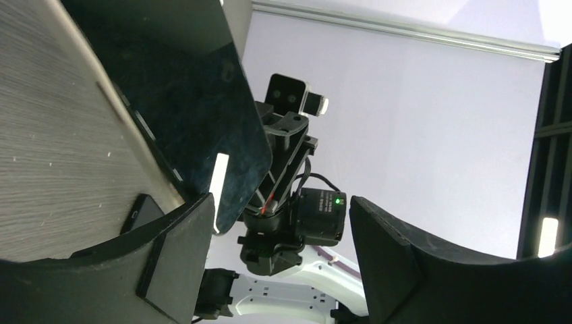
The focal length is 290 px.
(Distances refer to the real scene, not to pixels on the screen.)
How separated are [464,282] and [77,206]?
14.35 inches

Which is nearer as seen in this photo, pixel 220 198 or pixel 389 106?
pixel 220 198

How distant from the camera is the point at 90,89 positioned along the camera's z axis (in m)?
0.30

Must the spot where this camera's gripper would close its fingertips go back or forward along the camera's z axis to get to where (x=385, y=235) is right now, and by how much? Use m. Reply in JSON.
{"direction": "back", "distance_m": 0.055}

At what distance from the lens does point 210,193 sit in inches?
5.65

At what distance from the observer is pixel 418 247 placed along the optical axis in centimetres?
7.6

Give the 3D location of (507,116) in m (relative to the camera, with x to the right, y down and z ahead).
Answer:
(0.686, -0.143, 0.891)

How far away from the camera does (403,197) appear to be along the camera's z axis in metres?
0.89

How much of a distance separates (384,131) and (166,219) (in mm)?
874

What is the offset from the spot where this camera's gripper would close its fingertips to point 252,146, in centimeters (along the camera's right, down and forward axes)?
(-1.8, -2.8, 3.5)

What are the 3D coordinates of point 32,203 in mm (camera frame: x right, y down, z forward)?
(-224, 36, 254)

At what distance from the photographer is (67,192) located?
293 millimetres

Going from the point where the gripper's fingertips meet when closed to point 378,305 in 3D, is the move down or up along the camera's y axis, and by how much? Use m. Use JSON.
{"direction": "down", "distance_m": 0.032}

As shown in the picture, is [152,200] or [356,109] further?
[356,109]

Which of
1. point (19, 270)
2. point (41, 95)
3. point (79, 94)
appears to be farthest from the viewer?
point (79, 94)

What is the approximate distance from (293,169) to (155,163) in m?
0.15

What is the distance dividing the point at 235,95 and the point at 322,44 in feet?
2.73

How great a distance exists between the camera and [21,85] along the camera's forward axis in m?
0.23

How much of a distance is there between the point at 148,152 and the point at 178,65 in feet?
0.13

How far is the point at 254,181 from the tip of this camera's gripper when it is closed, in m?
0.05

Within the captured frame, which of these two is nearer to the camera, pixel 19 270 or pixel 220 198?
pixel 19 270

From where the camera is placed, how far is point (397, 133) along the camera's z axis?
895mm

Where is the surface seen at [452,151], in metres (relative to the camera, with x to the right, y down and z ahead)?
(0.514, -0.035, 0.890)

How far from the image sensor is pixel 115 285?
0.06m

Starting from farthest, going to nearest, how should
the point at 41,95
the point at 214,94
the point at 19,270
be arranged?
1. the point at 41,95
2. the point at 214,94
3. the point at 19,270

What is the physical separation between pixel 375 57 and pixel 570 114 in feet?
6.93

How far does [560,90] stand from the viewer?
2207mm
